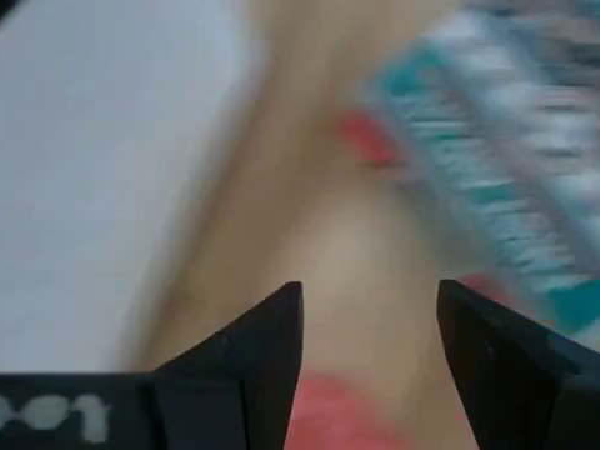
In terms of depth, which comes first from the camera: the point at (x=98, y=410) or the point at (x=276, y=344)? The point at (x=98, y=410)
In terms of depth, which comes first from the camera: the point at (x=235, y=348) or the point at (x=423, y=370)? The point at (x=235, y=348)
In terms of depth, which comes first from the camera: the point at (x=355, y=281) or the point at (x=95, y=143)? The point at (x=355, y=281)
